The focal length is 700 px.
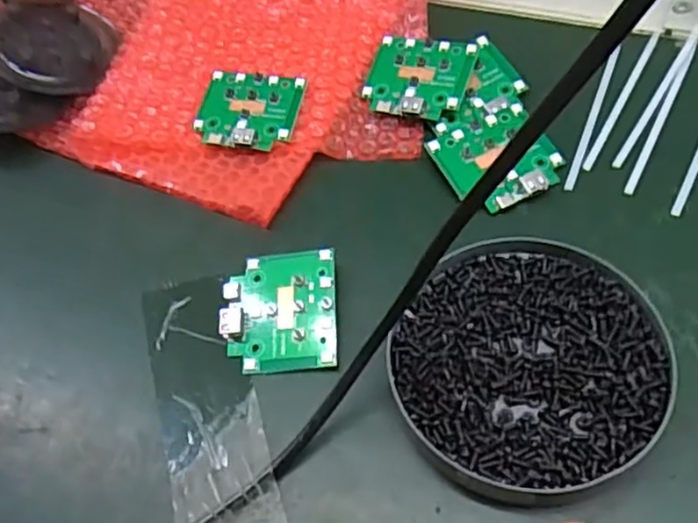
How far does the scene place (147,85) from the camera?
1.359ft

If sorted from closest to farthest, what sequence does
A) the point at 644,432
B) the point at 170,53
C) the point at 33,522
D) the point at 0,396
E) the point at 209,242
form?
1. the point at 644,432
2. the point at 33,522
3. the point at 0,396
4. the point at 209,242
5. the point at 170,53

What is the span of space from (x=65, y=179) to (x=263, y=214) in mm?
133

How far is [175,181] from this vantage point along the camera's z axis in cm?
38.7

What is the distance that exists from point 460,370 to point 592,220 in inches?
4.52

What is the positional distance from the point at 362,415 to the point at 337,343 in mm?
35

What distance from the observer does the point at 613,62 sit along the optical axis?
40.9 centimetres

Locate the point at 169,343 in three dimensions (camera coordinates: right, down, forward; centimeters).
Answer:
(-8.7, 4.0, 33.7)

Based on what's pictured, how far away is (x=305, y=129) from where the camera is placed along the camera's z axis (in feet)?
1.275

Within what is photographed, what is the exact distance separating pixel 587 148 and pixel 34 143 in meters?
0.321

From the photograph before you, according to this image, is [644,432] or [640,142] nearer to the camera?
[644,432]

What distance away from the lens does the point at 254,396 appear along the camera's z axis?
0.317 meters

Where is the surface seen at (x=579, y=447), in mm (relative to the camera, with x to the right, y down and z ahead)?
(89, 72, 272)

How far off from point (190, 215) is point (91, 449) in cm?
13.3

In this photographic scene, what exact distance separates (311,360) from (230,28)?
9.14 inches

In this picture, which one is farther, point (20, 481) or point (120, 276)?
point (120, 276)

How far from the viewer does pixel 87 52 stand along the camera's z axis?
437mm

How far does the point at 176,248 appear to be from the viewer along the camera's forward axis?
14.51 inches

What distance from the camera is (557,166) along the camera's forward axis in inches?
14.51

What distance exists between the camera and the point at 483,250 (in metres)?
0.331

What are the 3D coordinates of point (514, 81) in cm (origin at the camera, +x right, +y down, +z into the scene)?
(9.4, -10.2, 39.7)

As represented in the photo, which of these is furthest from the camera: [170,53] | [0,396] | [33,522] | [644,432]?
[170,53]

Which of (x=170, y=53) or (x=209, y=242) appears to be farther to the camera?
(x=170, y=53)
